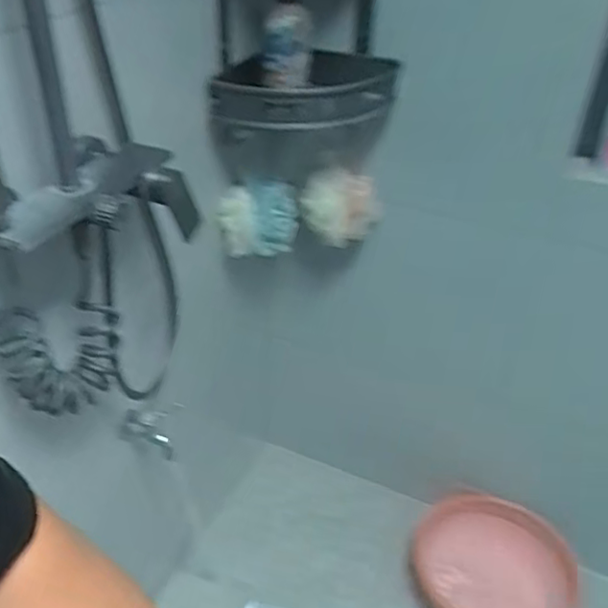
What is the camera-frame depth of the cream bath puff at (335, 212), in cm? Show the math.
Edge pixels: (299, 207), (381, 207)
Physical span across the line of sight: about 15.4 cm
Span in pixels = 381 - 299 = 82 px
Focal length: about 640 px
Distance from the camera = focal length * physical span / span in pixels = 640 * 15.4 / 82 = 120.2 cm
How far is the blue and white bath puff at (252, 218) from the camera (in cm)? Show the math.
Edge pixels: (217, 218), (298, 218)
Physical span across the line of sight: about 15.3 cm
Span in pixels = 298 - 217 = 81 px
Distance from the camera = focal length * physical span / span in pixels = 640 * 15.3 / 81 = 120.9 cm
